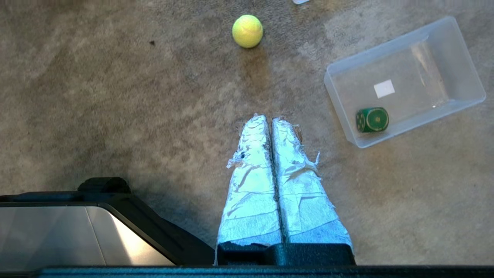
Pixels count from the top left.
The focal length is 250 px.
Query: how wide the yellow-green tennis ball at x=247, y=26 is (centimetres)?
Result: 6.5 centimetres.
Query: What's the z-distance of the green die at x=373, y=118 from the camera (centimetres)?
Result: 50.4 centimetres.
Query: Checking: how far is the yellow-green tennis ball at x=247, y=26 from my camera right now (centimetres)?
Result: 50.6 centimetres.
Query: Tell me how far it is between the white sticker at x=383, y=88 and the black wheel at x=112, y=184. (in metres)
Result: 0.621 metres.
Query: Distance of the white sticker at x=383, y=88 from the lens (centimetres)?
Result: 55.1 centimetres.
